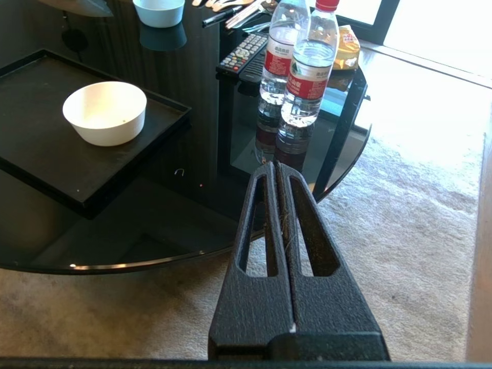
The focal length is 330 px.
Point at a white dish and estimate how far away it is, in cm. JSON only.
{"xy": [103, 109], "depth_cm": 54.2}
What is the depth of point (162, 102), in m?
0.58
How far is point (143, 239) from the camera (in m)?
0.40
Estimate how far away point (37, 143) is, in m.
0.49
